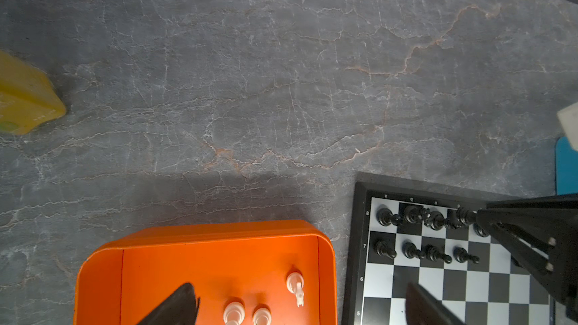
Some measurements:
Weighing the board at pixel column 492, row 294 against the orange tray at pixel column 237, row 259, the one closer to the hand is the orange tray.
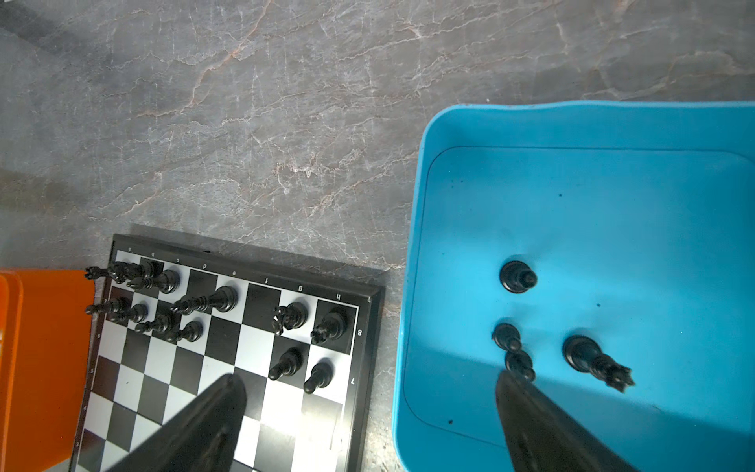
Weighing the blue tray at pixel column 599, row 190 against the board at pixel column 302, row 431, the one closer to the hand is the board.
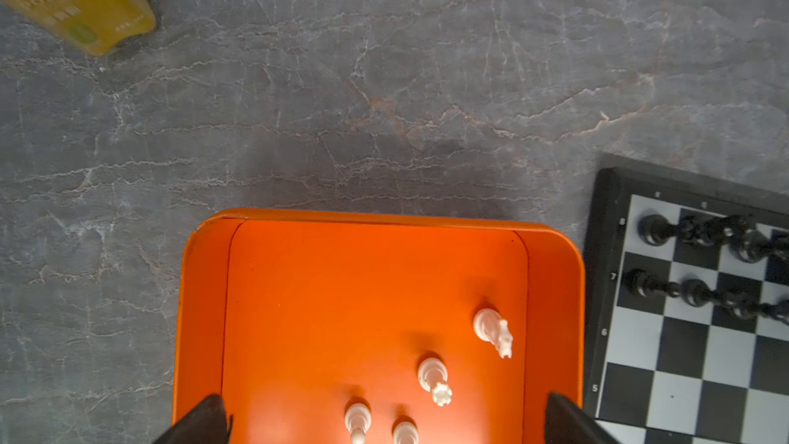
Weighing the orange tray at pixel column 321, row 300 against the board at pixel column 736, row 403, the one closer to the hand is the orange tray.
